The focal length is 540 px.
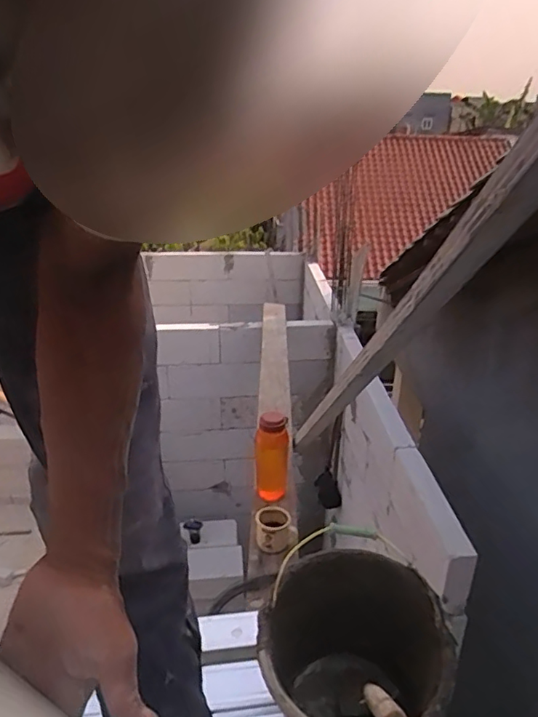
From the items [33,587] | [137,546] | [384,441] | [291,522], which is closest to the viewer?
[33,587]

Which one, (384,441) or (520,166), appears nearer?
(520,166)

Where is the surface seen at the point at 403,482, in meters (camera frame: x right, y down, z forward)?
(0.385, 0.354, 1.538)

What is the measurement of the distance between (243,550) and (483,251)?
2276 mm

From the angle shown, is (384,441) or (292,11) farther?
(384,441)

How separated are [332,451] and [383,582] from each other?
1.688 metres

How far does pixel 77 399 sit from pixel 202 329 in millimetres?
2230

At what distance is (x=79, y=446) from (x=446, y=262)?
1.359 feet

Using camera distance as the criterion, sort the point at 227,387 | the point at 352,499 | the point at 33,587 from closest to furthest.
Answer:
the point at 33,587, the point at 352,499, the point at 227,387

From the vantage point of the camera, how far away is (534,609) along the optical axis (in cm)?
191.6

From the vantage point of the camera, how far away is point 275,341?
218.7 cm

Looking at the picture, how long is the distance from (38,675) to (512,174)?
557mm

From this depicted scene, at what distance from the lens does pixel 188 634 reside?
0.667m

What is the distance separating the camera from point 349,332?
7.957ft

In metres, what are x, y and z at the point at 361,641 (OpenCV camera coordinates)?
(0.143, 0.435, 0.830)

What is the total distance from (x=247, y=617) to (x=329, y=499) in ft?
5.125

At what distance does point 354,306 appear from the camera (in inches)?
101.29

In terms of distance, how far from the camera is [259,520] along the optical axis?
1177mm

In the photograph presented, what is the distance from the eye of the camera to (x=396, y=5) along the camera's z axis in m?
0.670

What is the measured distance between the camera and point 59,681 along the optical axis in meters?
0.417

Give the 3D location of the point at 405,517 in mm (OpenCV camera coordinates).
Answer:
(395, 461, 1562)

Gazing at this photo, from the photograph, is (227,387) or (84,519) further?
(227,387)

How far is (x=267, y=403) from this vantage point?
5.876ft
